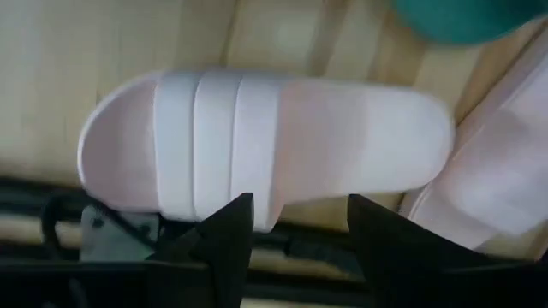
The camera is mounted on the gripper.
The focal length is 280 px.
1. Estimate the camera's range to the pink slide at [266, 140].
Around 15 centimetres
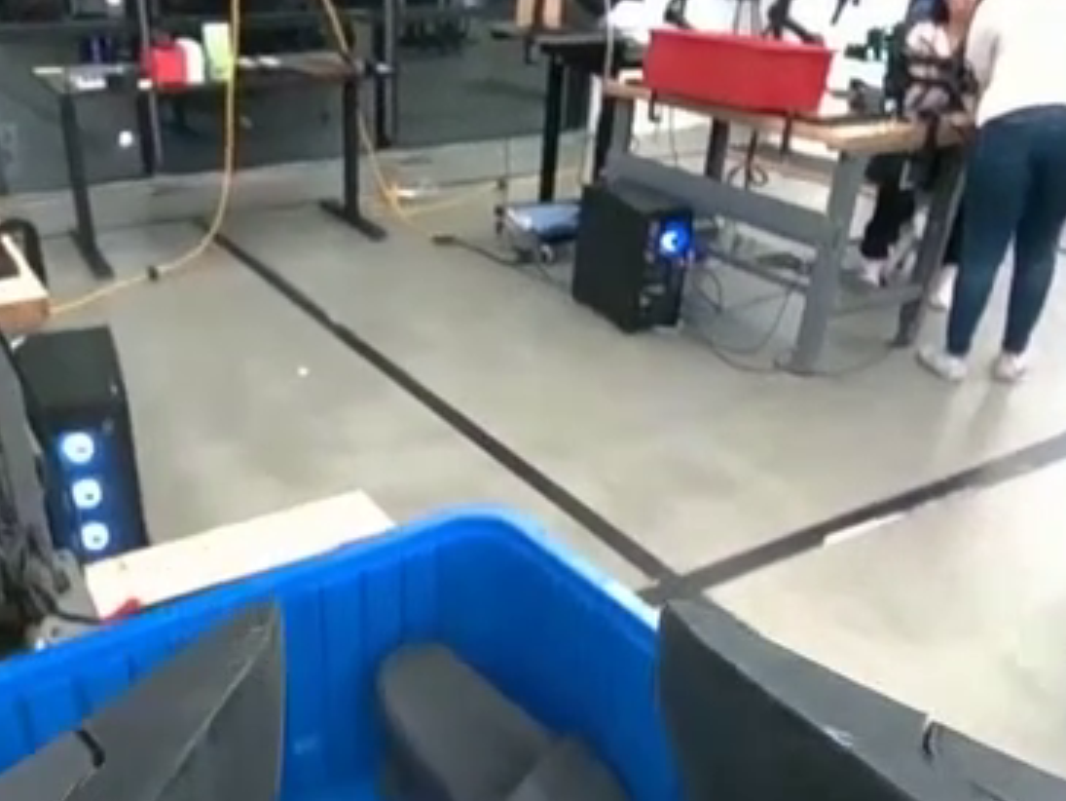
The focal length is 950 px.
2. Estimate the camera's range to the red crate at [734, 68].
Around 329 centimetres
